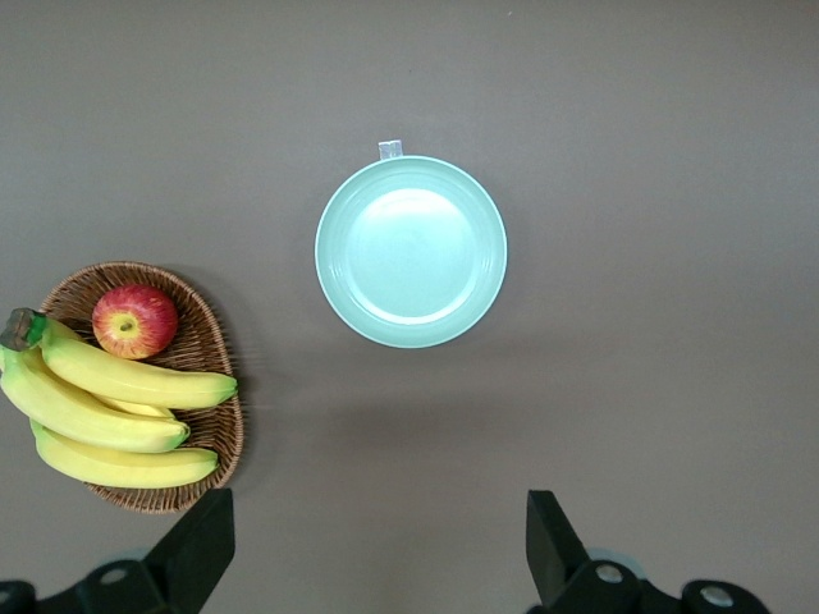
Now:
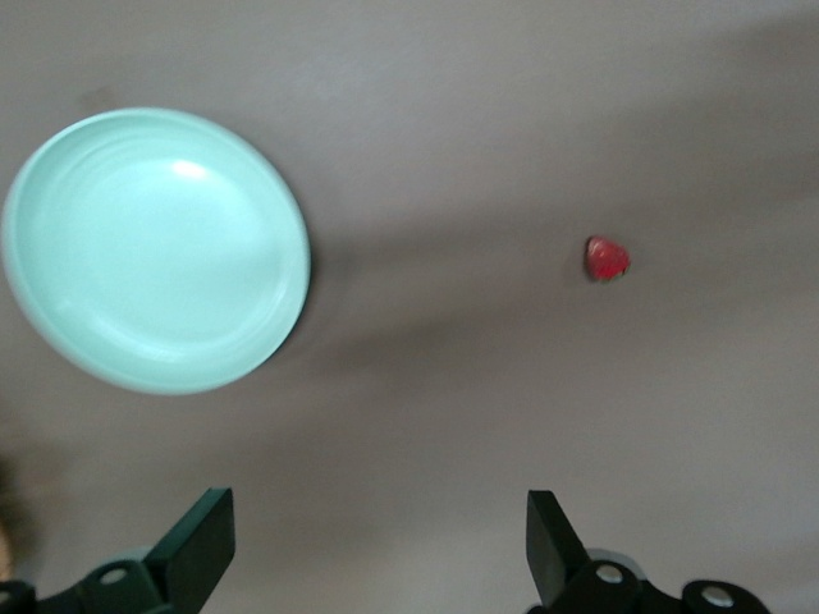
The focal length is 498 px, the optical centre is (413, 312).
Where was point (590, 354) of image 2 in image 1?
[690, 384]
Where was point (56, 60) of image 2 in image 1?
[378, 119]
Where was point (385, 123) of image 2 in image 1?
[574, 191]
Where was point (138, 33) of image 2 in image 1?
[432, 111]
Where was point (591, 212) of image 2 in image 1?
[706, 277]
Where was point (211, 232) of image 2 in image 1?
[443, 241]
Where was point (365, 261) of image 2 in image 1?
[539, 281]
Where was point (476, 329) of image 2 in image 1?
[608, 347]
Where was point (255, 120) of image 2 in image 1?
[489, 175]
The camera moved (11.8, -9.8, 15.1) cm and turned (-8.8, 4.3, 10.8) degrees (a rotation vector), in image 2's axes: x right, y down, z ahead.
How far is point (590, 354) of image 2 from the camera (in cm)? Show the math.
In image 1: (690, 384)
Lens distortion: small
Without the rotation = (690, 384) rotated by (8.8, -4.3, -10.8) degrees = (644, 259)
Parallax in y = 259 - 354 = -95 px
Pixels from centre = 259 - 312 = -53 px
Depth = (focal length * move down - pixels from centre * move ahead) / parallax = (498 * (-9.8) - (-53) * 15.1) / (-95) = (-4880.4 - (-800.3)) / (-95) = -4080.1 / (-95) = 42.9 cm
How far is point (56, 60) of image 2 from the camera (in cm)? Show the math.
In image 1: (378, 119)
Lens distortion: small
Without the rotation = (378, 119) rotated by (8.8, -4.3, -10.8) degrees = (290, 37)
Parallax in x = 290 - 56 = 234 px
Pixels from centre = 290 - 413 = -123 px
Depth = (focal length * move right - pixels from centre * move ahead) / parallax = (498 * 11.8 - (-123) * 15.1) / 234 = (5876.4 - (-1857.3)) / 234 = 7733.7 / 234 = 33.0 cm
